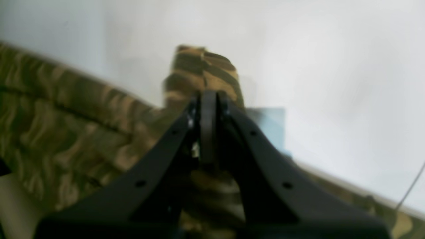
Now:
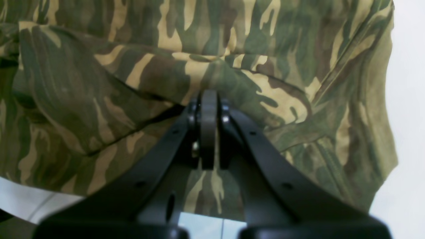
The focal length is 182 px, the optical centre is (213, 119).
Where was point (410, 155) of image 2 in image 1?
out of view
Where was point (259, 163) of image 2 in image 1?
on the gripper
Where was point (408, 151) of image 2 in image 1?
out of view
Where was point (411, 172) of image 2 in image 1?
out of view
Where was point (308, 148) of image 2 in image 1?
out of view
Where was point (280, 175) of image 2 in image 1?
on the gripper
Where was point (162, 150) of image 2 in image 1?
on the gripper
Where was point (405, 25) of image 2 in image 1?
out of view
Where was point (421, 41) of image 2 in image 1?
out of view
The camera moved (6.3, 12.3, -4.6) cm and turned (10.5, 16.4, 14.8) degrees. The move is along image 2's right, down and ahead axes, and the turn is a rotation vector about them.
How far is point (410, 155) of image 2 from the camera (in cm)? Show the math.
Same point in image 1: out of view, so can't triangulate
Depth: about 17.8 cm
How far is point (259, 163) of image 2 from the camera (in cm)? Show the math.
Same point in image 1: it moves with the camera, so can't triangulate
Depth: about 6.6 cm
